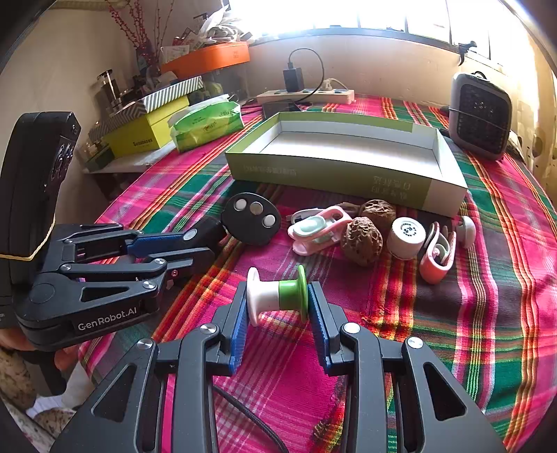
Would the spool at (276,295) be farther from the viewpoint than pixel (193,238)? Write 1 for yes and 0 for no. 0
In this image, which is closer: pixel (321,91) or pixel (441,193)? Pixel (441,193)
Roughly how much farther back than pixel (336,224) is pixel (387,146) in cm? Around 10.2cm
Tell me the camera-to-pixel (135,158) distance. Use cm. Around 43.3cm
